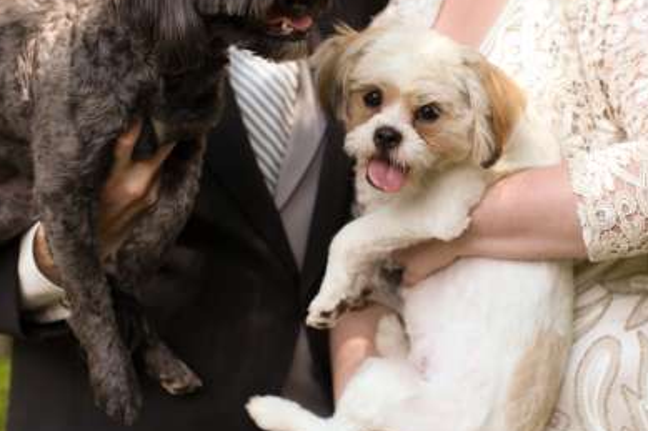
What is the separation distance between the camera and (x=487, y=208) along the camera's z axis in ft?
8.66

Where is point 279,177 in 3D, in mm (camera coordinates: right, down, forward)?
(-103, -88, 2959)

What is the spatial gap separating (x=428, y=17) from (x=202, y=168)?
0.75m

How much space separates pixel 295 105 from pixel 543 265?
2.42ft

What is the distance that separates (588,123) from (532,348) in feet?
1.66

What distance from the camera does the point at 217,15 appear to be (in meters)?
2.38

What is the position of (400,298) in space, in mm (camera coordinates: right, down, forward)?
(173, 188, 2909)

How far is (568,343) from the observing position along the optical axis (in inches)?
105

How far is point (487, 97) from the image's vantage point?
2.58 meters

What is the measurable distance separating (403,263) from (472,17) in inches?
24.9

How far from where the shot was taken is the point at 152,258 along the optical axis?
9.07ft

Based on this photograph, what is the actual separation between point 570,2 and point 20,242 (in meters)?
1.26

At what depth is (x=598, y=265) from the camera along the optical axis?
274cm

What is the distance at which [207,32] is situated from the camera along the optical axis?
7.77 feet

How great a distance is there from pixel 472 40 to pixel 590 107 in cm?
38

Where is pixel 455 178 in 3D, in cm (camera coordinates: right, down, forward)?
(27, -8, 268)

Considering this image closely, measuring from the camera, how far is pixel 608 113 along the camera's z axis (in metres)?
2.72

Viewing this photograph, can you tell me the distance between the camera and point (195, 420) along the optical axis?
2.80 metres
